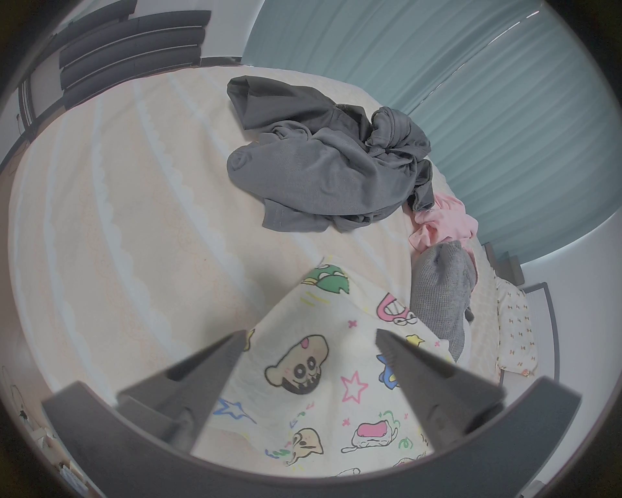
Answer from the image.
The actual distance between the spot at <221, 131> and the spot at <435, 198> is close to 42.4 centimetres.
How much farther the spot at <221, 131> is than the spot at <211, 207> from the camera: 3.4 centimetres.
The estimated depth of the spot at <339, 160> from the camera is 15.4 centimetres.
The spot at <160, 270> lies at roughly 10.8 centimetres from the camera.
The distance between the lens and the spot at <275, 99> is 16.2 centimetres.
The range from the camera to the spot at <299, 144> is 13.8 centimetres.
